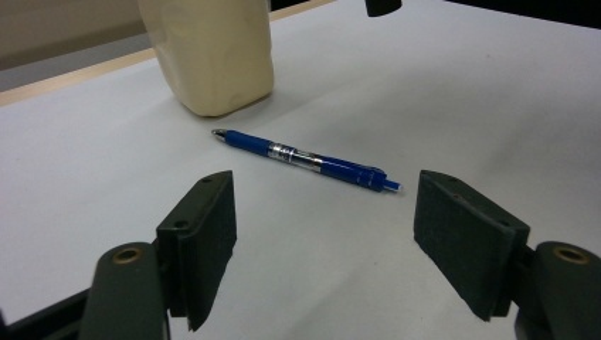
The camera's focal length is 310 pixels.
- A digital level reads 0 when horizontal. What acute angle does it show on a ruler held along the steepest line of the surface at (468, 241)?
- Roughly 84 degrees
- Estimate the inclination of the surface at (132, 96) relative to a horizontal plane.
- Roughly 0 degrees
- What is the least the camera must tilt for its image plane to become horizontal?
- Roughly 47 degrees
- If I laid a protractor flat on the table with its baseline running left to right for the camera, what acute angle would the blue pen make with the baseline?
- Roughly 26 degrees
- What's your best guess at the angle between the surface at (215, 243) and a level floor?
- Roughly 90 degrees
